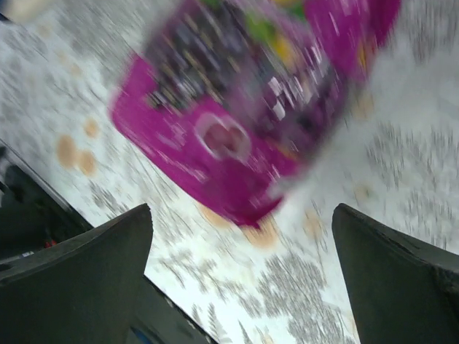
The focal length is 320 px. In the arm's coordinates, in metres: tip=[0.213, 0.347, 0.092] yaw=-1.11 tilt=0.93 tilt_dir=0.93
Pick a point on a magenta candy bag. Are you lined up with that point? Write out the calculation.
Magenta candy bag: at (248, 68)
Going straight down, the gripper lands at: (268, 202)
Offset right in the picture ≈ -0.008 m
Offset up in the picture ≈ 0.072 m
Picture right, in the arm's axes = (cos(yaw), sin(yaw)) = (cos(-1.11), sin(-1.11)) = (0.445, -0.896)
Picture up, in the arm's axes = (-sin(yaw), cos(yaw)) = (0.896, 0.445)
Move = offset right * picture right + offset up * picture up = -0.008 * (0.445, -0.896) + 0.072 * (0.896, 0.445) = (0.061, 0.039) m
New position = tip + move = (0.213, 0.347) + (0.061, 0.039) = (0.274, 0.386) m
Length of the move = sqrt(0.061^2 + 0.039^2) = 0.072 m
Lined up (within 0.02 m)? 0.072 >= 0.02, so no
